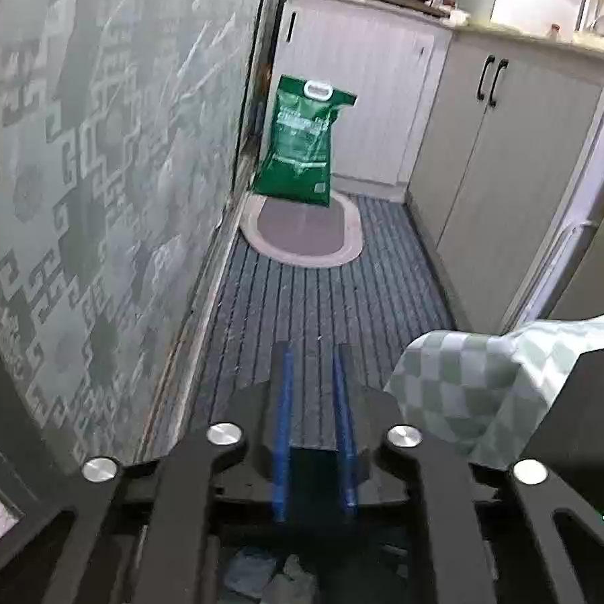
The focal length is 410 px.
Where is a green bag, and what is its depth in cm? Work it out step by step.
Pixel: (294, 170)
Edge pixels: (290, 199), (319, 82)
Size in pixels = √((319 − 290)² + (199 − 82)²) = 121 px
Actual size ≈ 42.0 cm
Distance = focal length × actual size ÷ size in pixels = 410 × 42.0 ÷ 121 = 142.3 cm
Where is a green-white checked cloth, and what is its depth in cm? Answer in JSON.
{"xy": [477, 392], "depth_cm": 29.6}
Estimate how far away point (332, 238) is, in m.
1.253
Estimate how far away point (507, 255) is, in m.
0.804
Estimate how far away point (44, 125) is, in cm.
17.2
